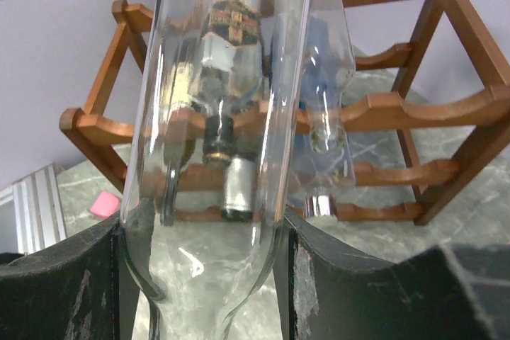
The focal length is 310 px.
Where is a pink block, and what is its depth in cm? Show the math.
Location: (107, 203)
Edge pixels: (99, 216), (113, 194)
Span in pixels = √((113 - 99)² + (216 - 194)²) = 26 px
Real span ≈ 4.4 cm
Distance from the camera = focal length × real span / span in pixels = 310 × 4.4 / 26 = 52.5 cm
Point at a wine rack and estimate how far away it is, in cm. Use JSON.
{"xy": [438, 177], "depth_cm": 35.1}
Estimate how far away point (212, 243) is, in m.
0.114
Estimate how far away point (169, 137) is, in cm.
11.5
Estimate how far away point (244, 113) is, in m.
0.117
